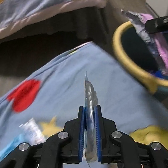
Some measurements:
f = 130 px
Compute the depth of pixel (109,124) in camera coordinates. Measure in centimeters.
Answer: 9.0 centimeters
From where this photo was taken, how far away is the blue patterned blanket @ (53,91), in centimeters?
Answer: 27.9 centimeters
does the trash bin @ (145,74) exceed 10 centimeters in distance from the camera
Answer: yes
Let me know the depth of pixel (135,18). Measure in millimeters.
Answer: 155 millimeters
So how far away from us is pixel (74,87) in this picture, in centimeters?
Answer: 28.0 centimeters
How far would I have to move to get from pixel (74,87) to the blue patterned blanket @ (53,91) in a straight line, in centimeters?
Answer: 4.9 centimeters
